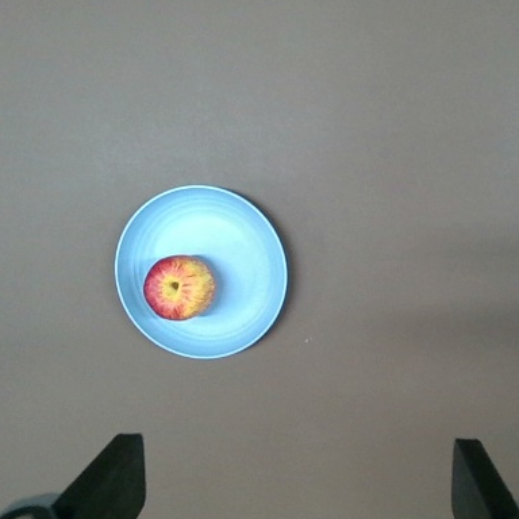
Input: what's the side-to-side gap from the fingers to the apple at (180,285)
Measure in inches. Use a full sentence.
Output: The TCP must translate sideways to align with the apple at (180,285), by 6.0 inches to the left.
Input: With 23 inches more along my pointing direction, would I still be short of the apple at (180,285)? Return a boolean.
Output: False
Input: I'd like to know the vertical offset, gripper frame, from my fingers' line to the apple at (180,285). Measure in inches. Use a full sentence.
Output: Looking through the wrist camera, the vertical separation between the gripper's forward line and the apple at (180,285) is 0.4 inches up.
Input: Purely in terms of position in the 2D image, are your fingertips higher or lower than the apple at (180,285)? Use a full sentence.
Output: In the 2D image, the fingertips appear lower than the apple at (180,285).
